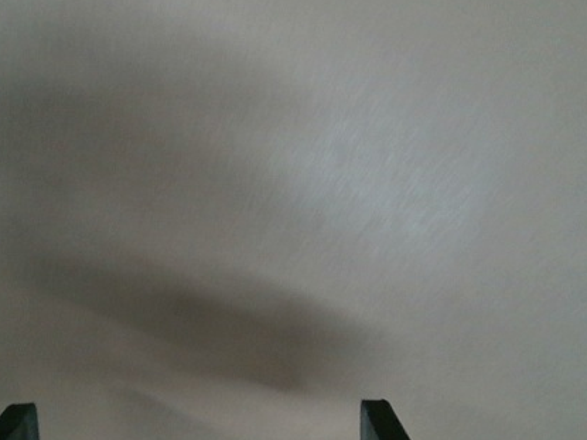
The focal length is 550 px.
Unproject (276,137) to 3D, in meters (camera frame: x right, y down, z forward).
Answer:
(-0.006, -0.026, 0.171)

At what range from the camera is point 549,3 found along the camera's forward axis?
7.04 inches

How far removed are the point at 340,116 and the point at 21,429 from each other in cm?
12.6

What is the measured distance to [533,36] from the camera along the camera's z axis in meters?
0.18

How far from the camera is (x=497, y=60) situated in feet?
0.59

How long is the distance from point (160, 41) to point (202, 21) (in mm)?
14

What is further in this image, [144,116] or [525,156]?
[525,156]

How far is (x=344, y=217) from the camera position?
7.02 inches

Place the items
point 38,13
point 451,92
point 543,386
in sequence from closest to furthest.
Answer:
point 38,13 → point 451,92 → point 543,386

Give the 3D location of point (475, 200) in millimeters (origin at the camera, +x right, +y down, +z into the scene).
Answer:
(59, -7, 185)

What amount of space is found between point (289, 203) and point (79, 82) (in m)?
0.07

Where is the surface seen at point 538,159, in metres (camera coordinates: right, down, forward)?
(0.079, -0.020, 0.186)

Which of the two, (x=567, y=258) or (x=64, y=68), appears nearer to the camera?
(x=64, y=68)

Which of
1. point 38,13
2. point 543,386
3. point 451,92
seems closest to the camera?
point 38,13

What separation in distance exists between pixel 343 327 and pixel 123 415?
78mm

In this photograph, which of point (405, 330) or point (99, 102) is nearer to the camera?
point (99, 102)

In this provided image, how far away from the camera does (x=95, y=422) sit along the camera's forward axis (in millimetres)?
175

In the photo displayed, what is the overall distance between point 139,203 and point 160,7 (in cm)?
5.9

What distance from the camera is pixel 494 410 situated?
7.78 inches

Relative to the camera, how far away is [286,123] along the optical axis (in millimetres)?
171

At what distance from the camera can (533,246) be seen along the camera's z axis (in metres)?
0.19

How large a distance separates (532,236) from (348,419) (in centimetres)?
8.7

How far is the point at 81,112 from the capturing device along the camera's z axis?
160mm
